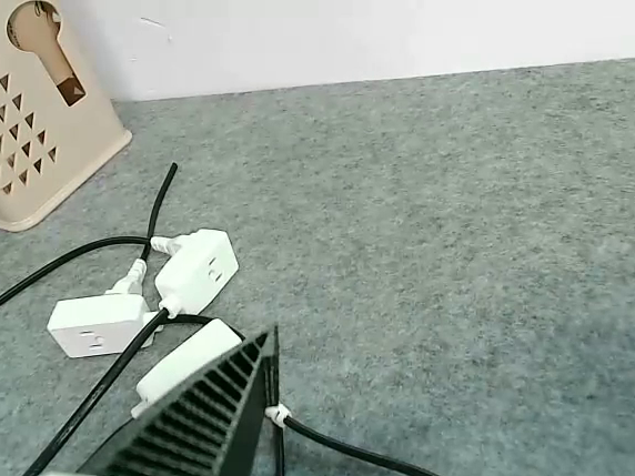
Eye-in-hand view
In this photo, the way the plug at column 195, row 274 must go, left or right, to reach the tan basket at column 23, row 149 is left.
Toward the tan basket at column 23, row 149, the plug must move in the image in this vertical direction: up.
